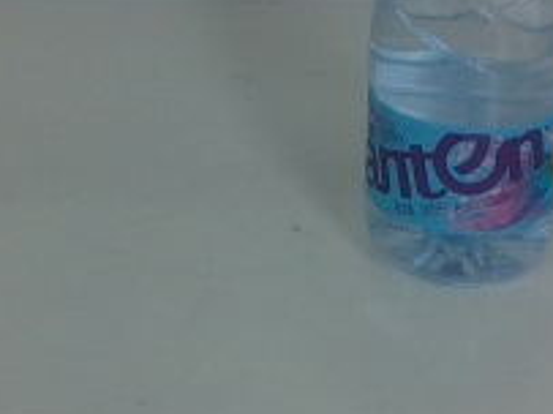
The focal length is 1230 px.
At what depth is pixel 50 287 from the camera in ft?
1.34

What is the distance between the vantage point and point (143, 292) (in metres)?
0.41

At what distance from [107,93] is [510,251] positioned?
21.1cm

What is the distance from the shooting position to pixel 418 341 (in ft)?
1.26

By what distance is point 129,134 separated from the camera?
50.2 cm

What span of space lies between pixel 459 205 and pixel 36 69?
0.799ft

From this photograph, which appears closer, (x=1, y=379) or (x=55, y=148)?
(x=1, y=379)

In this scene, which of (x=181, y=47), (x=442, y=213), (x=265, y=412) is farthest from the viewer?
(x=181, y=47)

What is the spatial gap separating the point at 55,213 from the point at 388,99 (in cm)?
13.7

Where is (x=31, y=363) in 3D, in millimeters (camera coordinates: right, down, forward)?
(-76, 48, 375)

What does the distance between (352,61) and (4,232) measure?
19.4 centimetres

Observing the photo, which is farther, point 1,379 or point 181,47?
point 181,47

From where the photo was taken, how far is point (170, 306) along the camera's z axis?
400 millimetres

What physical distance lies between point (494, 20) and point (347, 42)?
0.22 m

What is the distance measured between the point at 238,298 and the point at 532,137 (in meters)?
0.11

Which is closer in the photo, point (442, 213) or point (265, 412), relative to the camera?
point (265, 412)

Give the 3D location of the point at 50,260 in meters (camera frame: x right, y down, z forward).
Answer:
(-0.078, 0.018, 0.424)

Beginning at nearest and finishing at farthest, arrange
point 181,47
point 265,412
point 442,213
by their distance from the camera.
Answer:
1. point 265,412
2. point 442,213
3. point 181,47

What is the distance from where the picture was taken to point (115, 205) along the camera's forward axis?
45.6 centimetres

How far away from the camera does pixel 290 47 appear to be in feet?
1.89

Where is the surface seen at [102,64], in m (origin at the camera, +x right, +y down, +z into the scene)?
(-0.079, -0.065, 0.560)

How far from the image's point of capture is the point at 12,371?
372mm

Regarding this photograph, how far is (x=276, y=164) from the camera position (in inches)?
18.93
